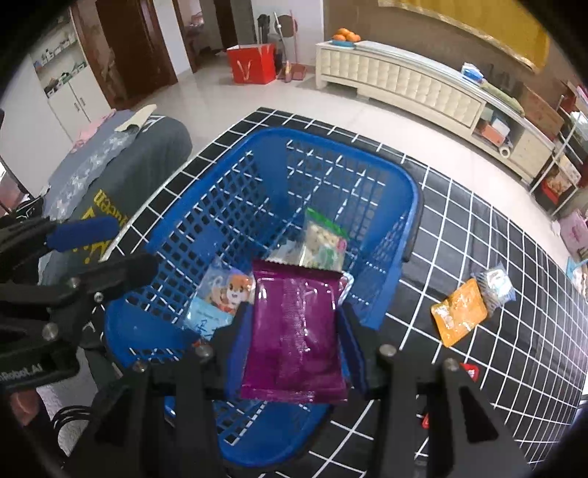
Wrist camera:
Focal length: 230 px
<question>What's the camera depth reading for the purple packet seen at (294, 327) (cm)? Digits only.</question>
<answer>11.7</answer>
<question>Find which of the orange packet seen at (459, 316) and the spot at (349, 432) lies farther from the camera.</question>
<answer>orange packet seen at (459, 316)</answer>
<question>Depth reading at the green-topped cracker bag seen at (323, 239) (cm)? Digits only.</question>
<answer>25.7</answer>
<question>Can you measure the purple packet seen at (294, 327) to the green-topped cracker bag seen at (323, 239) (cm)? Digits only.</question>
<answer>15.4</answer>
<question>What's the distance from my viewpoint to the spot at (165, 328) (cm)? Digits only.</question>
<answer>19.5</answer>
<question>camera to the spot at (119, 323) distance pls
Measure in cm. Digits only.</question>
<answer>13.5</answer>
<question>Compare the depth of the spot at (439, 238) and the spot at (355, 106); which is closer to the camera?</question>
<answer>spot at (439, 238)</answer>
